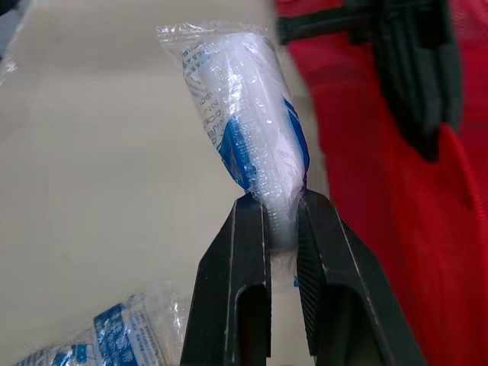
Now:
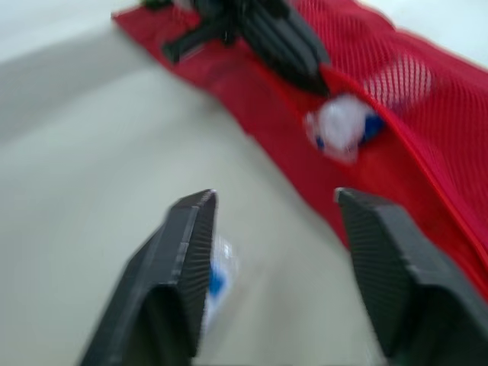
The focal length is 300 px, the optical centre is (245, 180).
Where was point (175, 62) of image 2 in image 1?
moved
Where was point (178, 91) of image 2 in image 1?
hidden
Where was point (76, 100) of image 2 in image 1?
[125, 70]
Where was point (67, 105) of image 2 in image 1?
[114, 73]
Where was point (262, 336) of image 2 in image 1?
out of view
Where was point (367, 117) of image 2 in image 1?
moved
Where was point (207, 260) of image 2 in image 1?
on the gripper
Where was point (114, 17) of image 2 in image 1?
out of view
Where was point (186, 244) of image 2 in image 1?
on the gripper
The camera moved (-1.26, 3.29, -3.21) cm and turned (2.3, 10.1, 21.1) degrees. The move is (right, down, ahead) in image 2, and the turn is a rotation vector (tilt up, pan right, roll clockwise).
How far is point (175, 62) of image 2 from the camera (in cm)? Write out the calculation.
Match in image 1: it moved, so can't triangulate
Depth: about 19.8 cm
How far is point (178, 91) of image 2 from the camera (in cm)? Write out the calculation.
Match in image 1: hidden, so can't triangulate
Depth: about 22.5 cm
